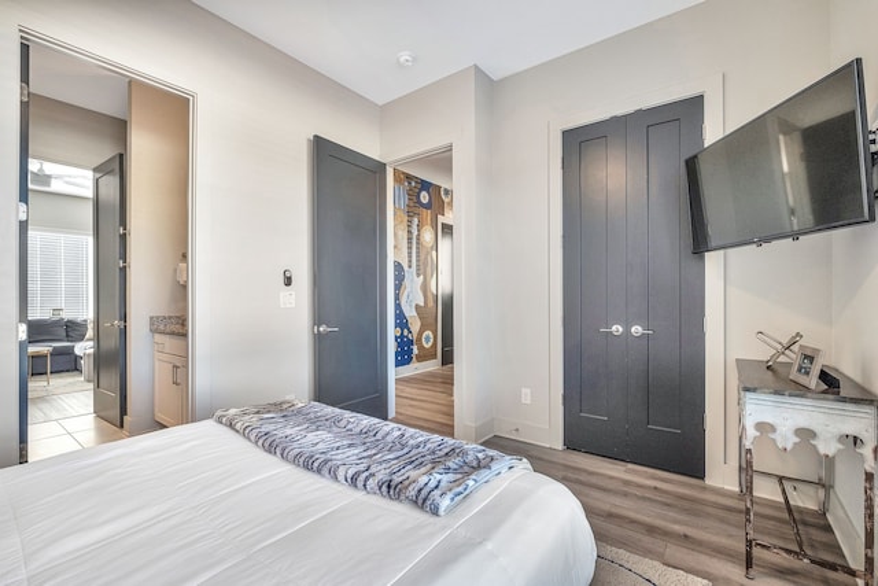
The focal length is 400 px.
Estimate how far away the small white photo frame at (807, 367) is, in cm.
163.4
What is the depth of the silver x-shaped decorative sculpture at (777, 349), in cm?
216.9
